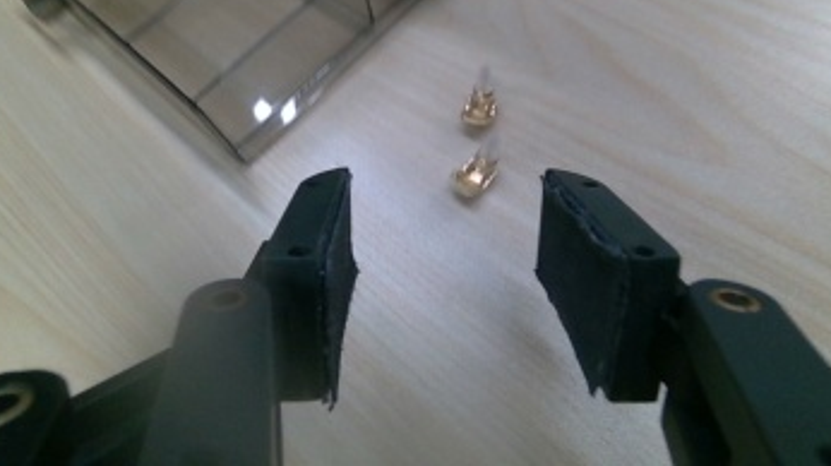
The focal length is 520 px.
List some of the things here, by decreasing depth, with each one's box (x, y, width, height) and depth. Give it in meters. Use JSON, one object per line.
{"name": "gold earring", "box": [461, 67, 36, 60], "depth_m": 0.160}
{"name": "gold earring", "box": [454, 137, 46, 60], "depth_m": 0.151}

